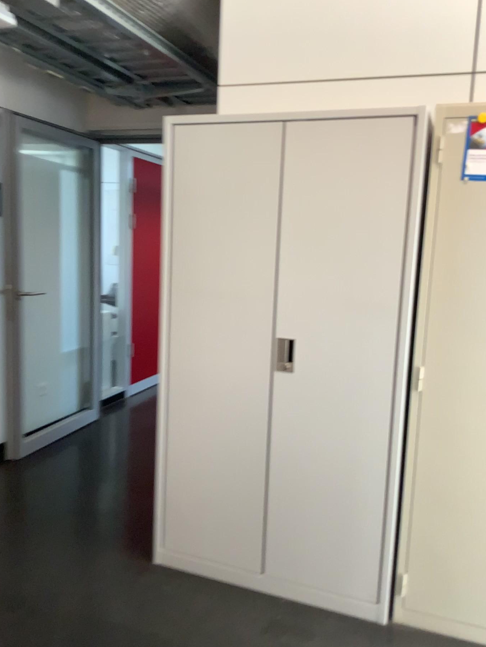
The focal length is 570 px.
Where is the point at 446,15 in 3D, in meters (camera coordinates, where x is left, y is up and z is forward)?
(-0.83, 1.26, 2.31)

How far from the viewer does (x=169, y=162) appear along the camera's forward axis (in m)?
2.26

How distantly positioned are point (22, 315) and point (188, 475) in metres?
1.81

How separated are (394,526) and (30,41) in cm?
271

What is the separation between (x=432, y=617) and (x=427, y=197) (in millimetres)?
1544

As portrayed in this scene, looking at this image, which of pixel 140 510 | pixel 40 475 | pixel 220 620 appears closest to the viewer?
pixel 220 620

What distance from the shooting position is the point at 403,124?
1928 millimetres

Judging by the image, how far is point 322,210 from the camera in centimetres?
206

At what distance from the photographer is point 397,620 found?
7.11 ft

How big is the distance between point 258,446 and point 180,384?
0.41 metres

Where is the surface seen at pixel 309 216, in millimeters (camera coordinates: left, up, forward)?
(-243, 394, 2080)

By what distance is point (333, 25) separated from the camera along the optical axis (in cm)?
246

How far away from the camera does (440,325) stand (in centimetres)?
199

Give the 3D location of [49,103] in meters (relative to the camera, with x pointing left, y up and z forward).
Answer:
(1.29, 1.46, 3.78)

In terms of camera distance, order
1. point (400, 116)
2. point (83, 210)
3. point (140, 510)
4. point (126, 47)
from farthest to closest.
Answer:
point (83, 210) > point (140, 510) > point (126, 47) > point (400, 116)

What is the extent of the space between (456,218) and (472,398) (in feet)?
2.05

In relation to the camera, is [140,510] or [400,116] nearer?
[400,116]

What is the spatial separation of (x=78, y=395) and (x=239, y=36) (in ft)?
9.40

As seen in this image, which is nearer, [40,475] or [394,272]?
[394,272]

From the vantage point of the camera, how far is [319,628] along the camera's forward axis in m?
2.12

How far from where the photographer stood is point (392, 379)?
6.69 ft

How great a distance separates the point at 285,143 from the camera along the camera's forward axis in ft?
6.83
